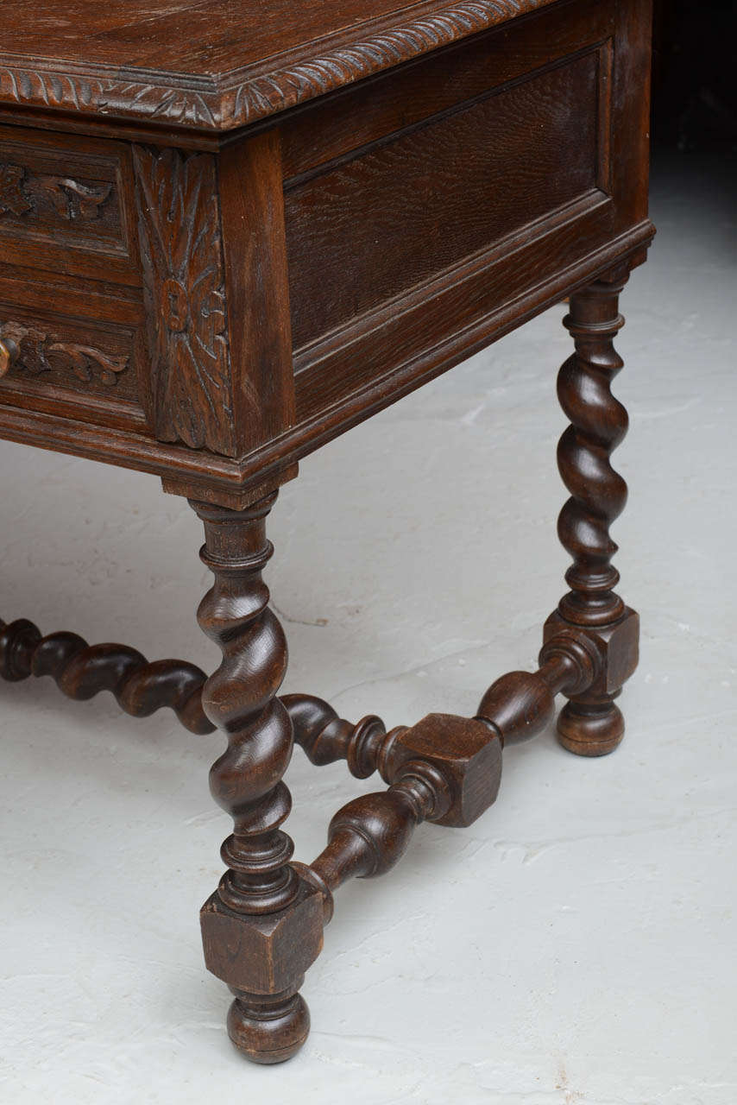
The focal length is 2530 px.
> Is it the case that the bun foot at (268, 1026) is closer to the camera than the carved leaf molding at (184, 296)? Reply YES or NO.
NO.
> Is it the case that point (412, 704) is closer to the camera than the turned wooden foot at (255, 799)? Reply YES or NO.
NO.
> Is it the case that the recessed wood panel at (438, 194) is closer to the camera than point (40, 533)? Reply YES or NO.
YES.
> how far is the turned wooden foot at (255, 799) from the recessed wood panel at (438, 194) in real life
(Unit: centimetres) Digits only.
55.7
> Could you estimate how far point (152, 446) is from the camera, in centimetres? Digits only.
208.3
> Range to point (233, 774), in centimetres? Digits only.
219.9
